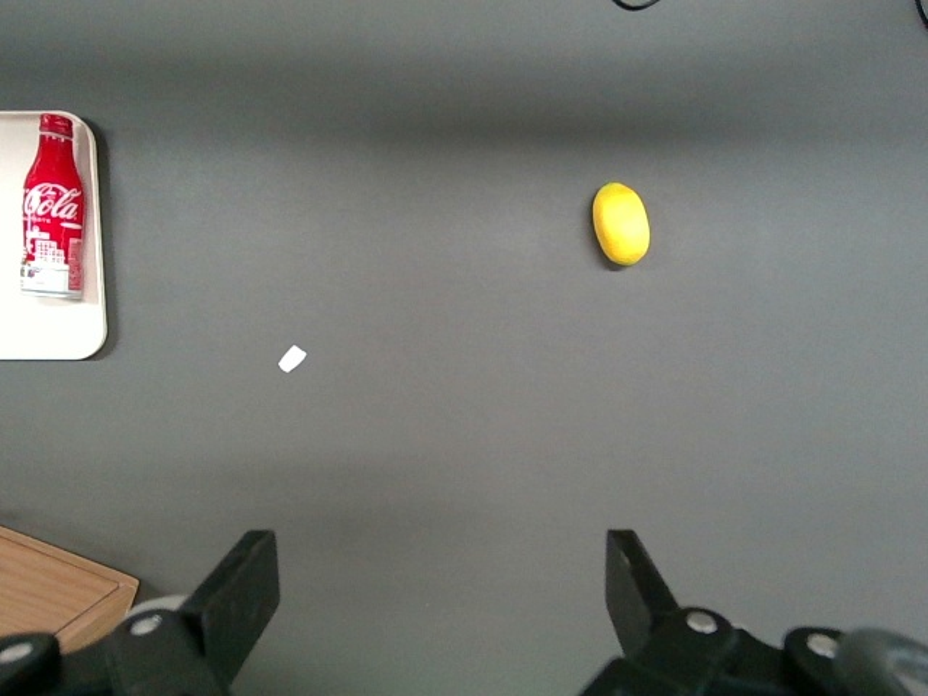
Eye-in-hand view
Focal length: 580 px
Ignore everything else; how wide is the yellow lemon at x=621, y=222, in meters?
0.048

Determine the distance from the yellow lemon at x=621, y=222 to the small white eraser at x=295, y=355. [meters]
0.341

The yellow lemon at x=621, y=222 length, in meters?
0.075

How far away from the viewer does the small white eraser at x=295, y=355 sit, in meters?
0.578

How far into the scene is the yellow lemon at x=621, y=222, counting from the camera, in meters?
0.524

